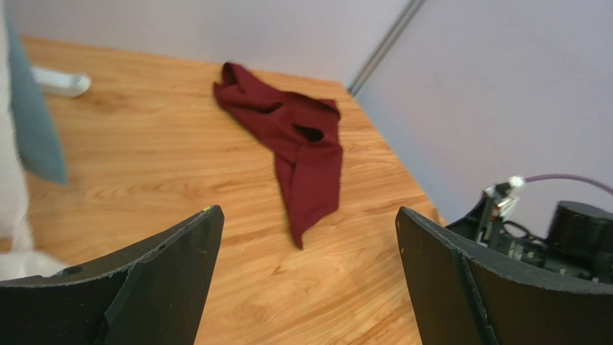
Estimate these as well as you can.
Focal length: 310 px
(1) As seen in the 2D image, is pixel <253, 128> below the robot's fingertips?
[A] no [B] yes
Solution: A
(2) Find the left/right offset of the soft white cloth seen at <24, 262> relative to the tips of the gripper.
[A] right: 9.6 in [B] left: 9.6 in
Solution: B
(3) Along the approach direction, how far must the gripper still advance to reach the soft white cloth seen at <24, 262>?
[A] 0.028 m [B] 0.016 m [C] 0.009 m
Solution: A
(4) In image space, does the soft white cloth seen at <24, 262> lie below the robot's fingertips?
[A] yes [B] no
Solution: A
